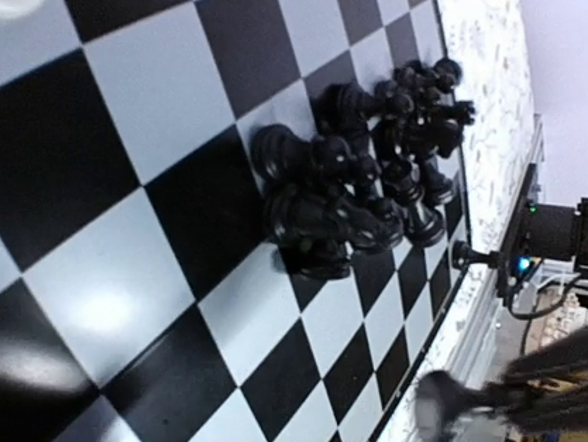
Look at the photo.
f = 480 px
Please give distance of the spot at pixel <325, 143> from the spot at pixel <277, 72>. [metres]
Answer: 0.028 m
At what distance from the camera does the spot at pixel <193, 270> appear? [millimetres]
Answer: 110 mm
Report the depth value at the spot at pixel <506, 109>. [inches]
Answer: 17.3 in
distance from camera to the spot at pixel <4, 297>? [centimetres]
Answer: 7.4 cm
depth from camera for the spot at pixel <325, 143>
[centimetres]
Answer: 11.3 cm
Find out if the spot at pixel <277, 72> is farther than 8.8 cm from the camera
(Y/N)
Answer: Y
